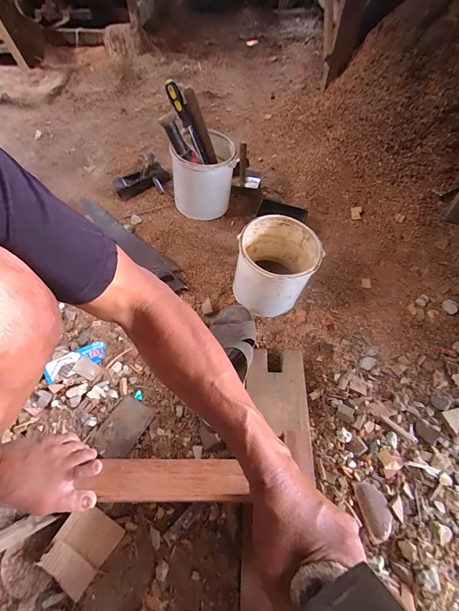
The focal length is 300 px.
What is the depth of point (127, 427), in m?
0.613
